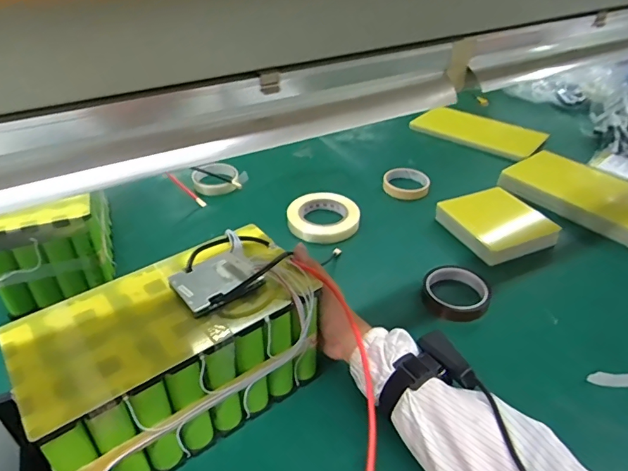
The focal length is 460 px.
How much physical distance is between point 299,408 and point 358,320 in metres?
0.118

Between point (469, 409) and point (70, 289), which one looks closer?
point (469, 409)

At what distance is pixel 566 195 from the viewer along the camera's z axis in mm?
1012

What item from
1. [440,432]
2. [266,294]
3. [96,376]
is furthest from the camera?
[266,294]

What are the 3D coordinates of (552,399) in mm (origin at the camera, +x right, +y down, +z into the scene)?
(265, 182, 518)

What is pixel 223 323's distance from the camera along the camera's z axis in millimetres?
427

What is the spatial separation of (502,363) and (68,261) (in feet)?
1.845

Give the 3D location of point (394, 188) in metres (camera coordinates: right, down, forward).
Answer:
(0.149, -0.086, 0.856)

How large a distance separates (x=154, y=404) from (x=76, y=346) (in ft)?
0.277

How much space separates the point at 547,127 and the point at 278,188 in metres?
0.591

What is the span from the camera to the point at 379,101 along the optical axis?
261 millimetres

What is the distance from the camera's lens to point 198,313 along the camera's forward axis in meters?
0.429

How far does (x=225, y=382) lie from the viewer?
445mm

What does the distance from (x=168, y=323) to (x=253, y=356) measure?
0.091 metres

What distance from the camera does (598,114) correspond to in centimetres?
99.5

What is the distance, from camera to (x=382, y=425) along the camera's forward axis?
466 mm

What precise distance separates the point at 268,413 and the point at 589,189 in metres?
0.809

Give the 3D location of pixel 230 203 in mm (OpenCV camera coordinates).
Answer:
(-157, -60, 868)

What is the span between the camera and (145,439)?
0.408 meters

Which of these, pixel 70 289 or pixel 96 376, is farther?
pixel 70 289

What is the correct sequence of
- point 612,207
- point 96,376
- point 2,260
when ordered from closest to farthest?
point 96,376, point 2,260, point 612,207

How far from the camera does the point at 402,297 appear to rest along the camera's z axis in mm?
670
